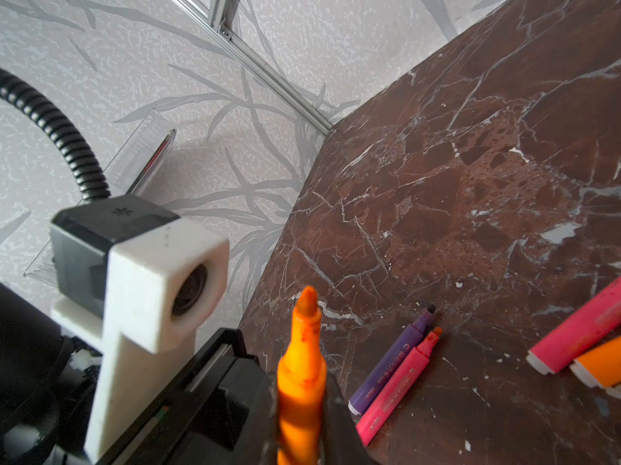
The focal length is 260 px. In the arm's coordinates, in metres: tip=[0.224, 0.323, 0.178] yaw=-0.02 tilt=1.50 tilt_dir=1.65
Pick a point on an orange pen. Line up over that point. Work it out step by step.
Orange pen: pixel (301, 369)
Going straight down, the gripper lands at: (292, 384)
Offset right in the picture: about 0.022 m
Offset up in the picture: about -0.010 m, ignoring height (the point only appears above the landing spot because of the viewpoint)
Picture right, in the arm's axes = (cos(yaw), sin(yaw)) = (cos(-0.02), sin(-0.02)) = (1.000, -0.020)
Picture up, in the arm's axes = (-sin(yaw), cos(yaw)) = (0.020, 1.000)
Move = offset right * picture right + offset up * picture up = 0.022 * (1.000, -0.020) + (-0.010) * (0.020, 1.000) = (0.022, -0.010) m
Target = tip + move = (0.224, 0.323) + (0.022, -0.010) = (0.246, 0.313) m
Length of the move = sqrt(0.022^2 + (-0.010)^2) = 0.024 m
Already lined up (within 0.02 m)? 0.024 >= 0.02, so no
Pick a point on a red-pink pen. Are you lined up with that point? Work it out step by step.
Red-pink pen: pixel (415, 362)
Going straight down, the gripper lands at: (292, 384)
Offset right in the picture: about -0.031 m, ignoring height (the point only appears right of the landing spot because of the viewpoint)
Offset up in the picture: about 0.077 m
Picture right, in the arm's axes = (cos(yaw), sin(yaw)) = (cos(-0.02), sin(-0.02)) = (1.000, -0.020)
Picture up, in the arm's axes = (-sin(yaw), cos(yaw)) = (0.020, 1.000)
Move = offset right * picture right + offset up * picture up = -0.031 * (1.000, -0.020) + 0.077 * (0.020, 1.000) = (-0.029, 0.078) m
Target = tip + move = (0.224, 0.323) + (-0.029, 0.078) = (0.195, 0.401) m
Length of the move = sqrt((-0.029)^2 + 0.078^2) = 0.083 m
Lined up (within 0.02 m)? 0.083 >= 0.02, so no
